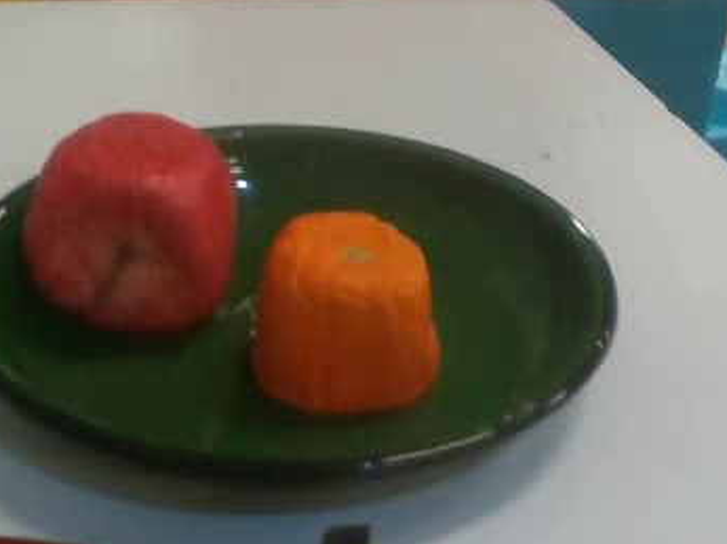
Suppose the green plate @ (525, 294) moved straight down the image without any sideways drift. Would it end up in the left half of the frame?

No

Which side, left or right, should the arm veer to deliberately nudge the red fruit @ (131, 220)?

Left

